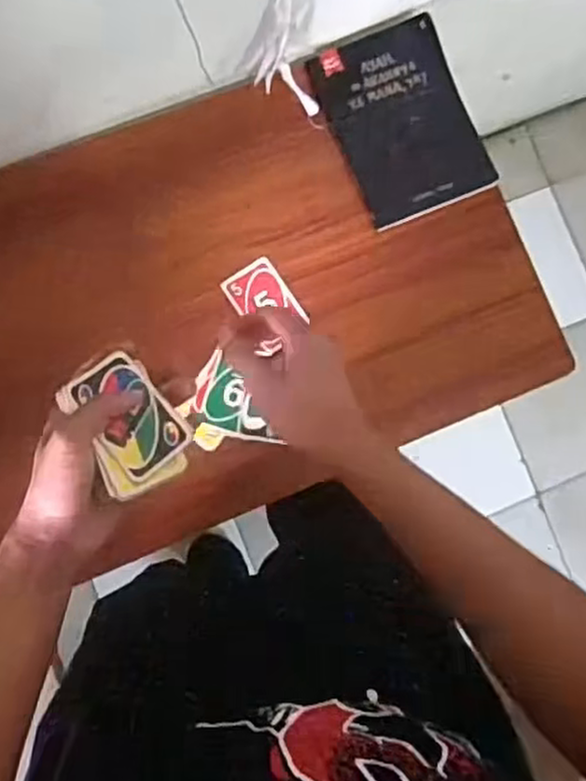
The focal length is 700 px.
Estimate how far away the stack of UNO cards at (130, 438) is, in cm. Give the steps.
Edges: (94, 363), (163, 483)
Actual size ~ 9.9 cm
Apparent size = sqrt((163 - 94)**2 + (483 - 363)**2) = 138 px
Depth = focal length * actual size / apparent size = 700 * 9.9 / 138 = 50.2 cm
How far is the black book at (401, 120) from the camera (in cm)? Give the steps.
Edges: (359, 37), (434, 210)
Actual size ~ 19.3 cm
Apparent size = sqrt((434 - 359)**2 + (210 - 37)**2) = 189 px
Depth = focal length * actual size / apparent size = 700 * 19.3 / 189 = 71.5 cm
